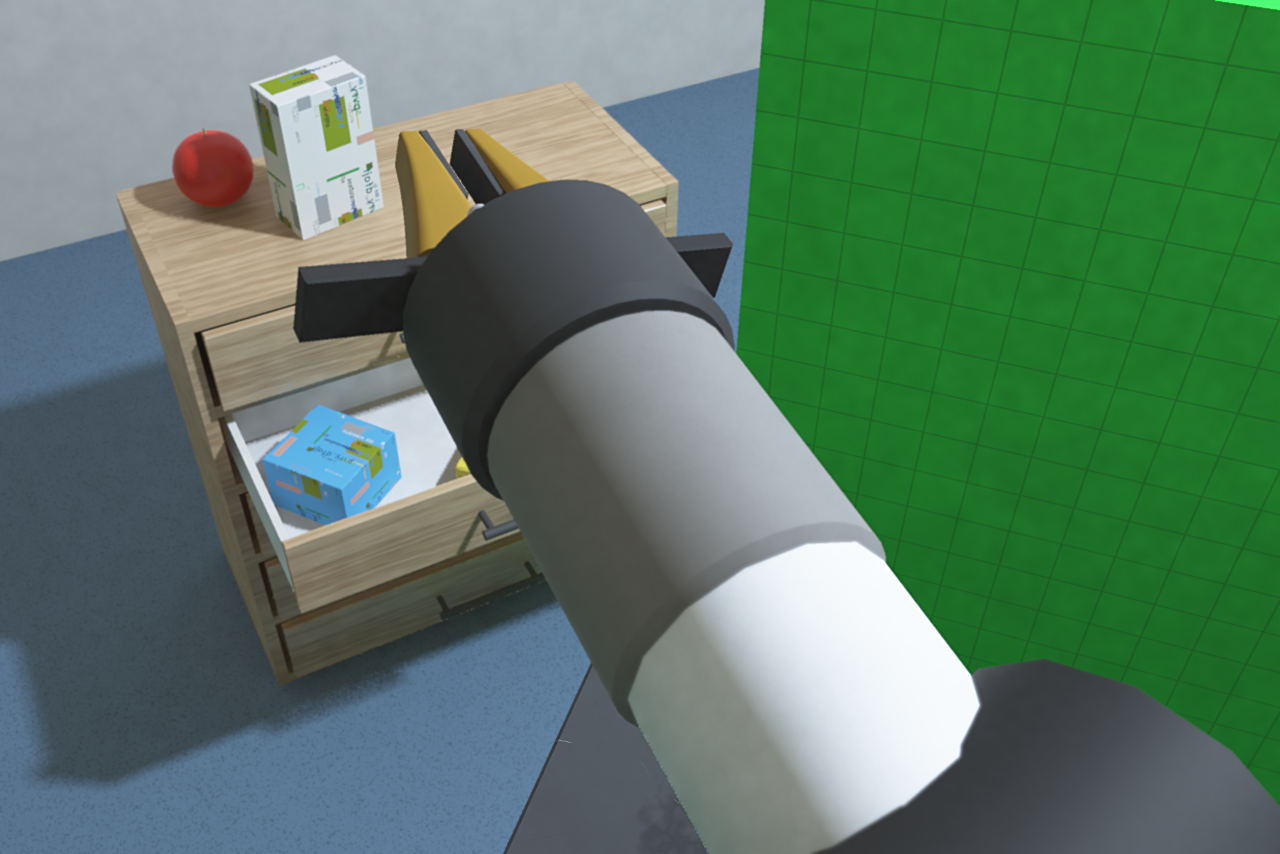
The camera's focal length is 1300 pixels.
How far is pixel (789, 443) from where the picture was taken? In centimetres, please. 24.4
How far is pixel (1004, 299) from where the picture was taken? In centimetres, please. 74.1
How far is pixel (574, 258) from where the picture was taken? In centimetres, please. 26.5
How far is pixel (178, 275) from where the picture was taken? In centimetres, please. 130.8
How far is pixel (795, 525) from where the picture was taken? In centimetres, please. 22.4
